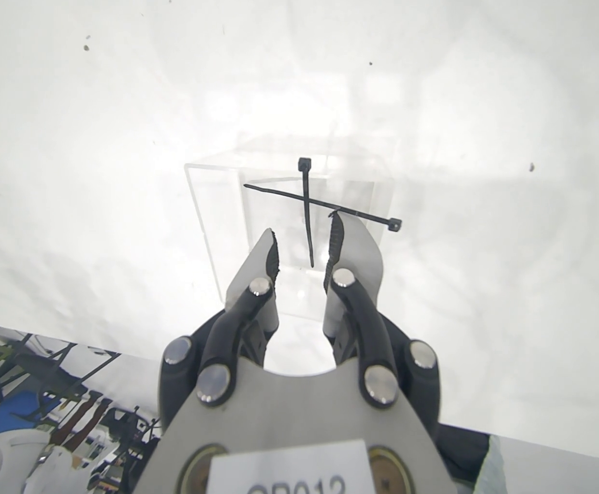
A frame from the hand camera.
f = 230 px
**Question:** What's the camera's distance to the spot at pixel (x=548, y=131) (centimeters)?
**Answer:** 9.2

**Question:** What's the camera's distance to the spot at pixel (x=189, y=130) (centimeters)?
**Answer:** 12.9

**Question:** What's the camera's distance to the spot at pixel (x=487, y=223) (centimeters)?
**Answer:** 12.1

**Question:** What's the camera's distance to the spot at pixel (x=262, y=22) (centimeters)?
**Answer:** 9.2

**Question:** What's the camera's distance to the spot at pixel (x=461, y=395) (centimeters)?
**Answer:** 21.6

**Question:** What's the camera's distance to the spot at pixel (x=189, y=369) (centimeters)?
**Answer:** 6.6

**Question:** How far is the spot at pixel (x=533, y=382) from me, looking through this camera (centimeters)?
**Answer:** 18.3

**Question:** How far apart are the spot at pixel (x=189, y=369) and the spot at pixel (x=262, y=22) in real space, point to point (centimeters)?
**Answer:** 14.0

